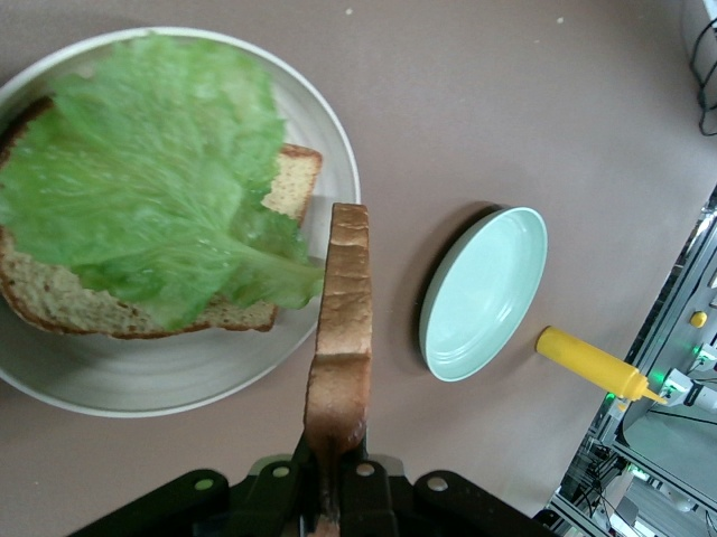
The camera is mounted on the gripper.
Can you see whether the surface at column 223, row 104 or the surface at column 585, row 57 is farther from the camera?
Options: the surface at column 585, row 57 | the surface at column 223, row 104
the surface at column 585, row 57
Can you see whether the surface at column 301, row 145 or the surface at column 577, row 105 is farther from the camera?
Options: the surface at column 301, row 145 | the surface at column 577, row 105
the surface at column 577, row 105
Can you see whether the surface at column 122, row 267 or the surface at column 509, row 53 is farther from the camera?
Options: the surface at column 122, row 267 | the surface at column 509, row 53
the surface at column 509, row 53
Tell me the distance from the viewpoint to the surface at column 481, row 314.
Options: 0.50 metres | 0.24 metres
0.50 metres
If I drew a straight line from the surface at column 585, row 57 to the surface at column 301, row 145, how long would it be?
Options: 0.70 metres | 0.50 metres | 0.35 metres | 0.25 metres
0.35 metres
